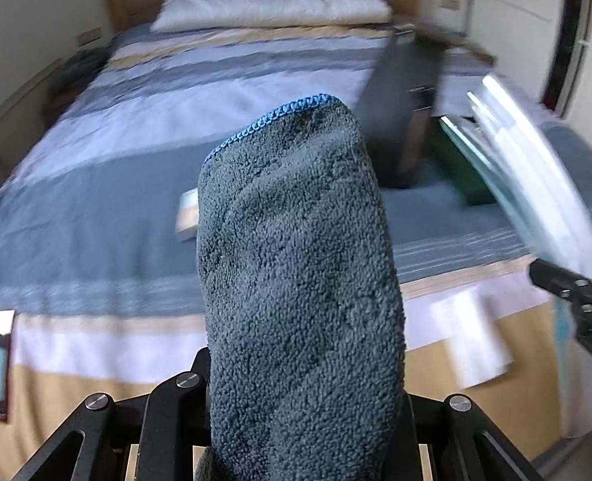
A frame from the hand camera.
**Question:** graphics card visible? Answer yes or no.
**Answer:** no

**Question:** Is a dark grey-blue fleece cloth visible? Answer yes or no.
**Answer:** yes

